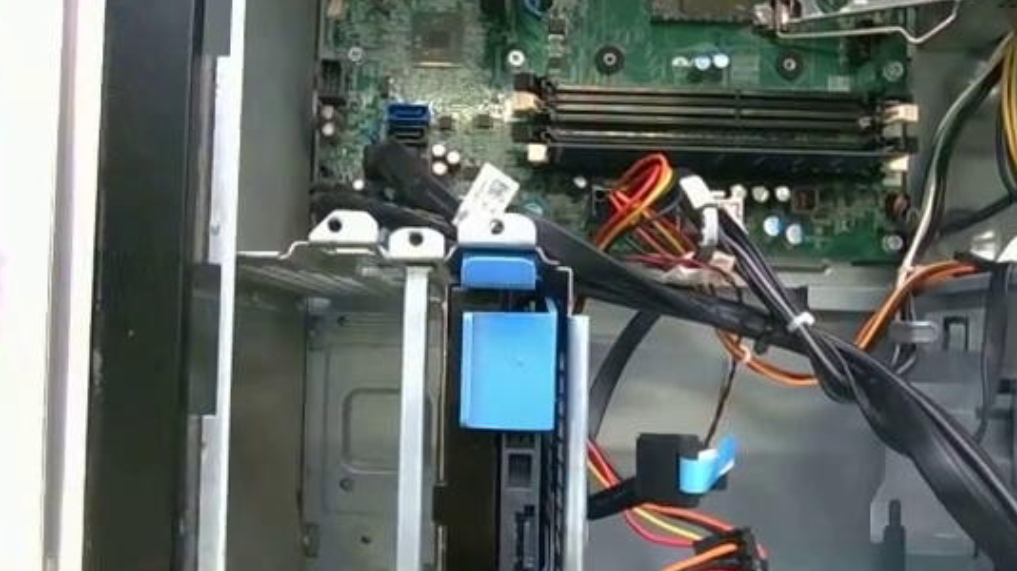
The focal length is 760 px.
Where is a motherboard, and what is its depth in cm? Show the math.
Pixel: (545, 18)
Edges: (322, 59), (907, 59)
Size in the image = 907 − 322 = 585 px
Actual size ≈ 24.1 cm
Distance from the camera = focal length × actual size / size in the image = 760 × 24.1 / 585 = 31.3 cm
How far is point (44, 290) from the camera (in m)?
0.330
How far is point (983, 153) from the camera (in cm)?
32.0
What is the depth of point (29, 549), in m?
0.327
